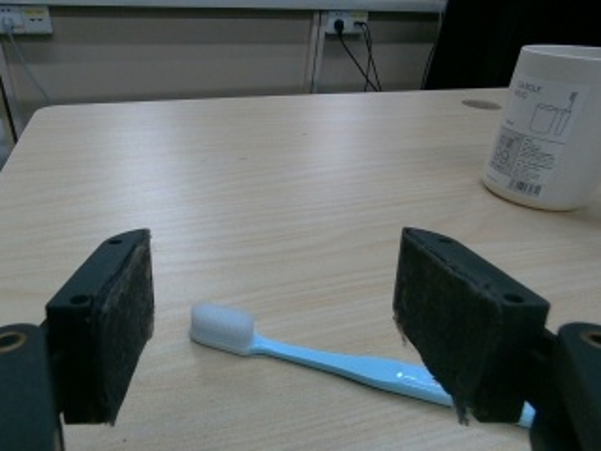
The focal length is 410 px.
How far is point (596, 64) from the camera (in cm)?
22.7
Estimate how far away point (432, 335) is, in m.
0.085
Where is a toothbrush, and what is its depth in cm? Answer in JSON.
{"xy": [314, 356], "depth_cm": 15.6}
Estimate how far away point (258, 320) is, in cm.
17.7
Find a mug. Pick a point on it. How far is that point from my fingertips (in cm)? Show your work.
Where the fingertips would meet: pixel (277, 252), depth ≈ 11.4 cm
Mug: pixel (560, 124), depth ≈ 24.8 cm
Forward = object depth - fingertip depth = 24.8 - 11.4 = 13.4 cm
Right of the fingertips ≈ 18.5 cm
Down from the fingertips ≈ -6.9 cm
Total distance = √(forward² + right² + down²) = √(13.4² + 18.5² + (-6.9)²) = 23.9 cm
